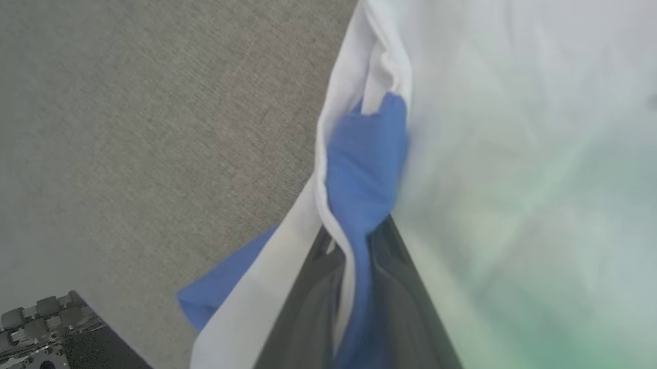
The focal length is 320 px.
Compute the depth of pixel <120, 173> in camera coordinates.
5.7 in
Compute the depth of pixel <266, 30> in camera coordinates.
4.9 in
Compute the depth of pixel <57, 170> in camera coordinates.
6.2 in
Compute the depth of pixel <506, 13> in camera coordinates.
3.8 in
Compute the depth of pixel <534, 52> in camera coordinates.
3.8 in
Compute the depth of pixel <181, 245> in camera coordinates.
5.4 in
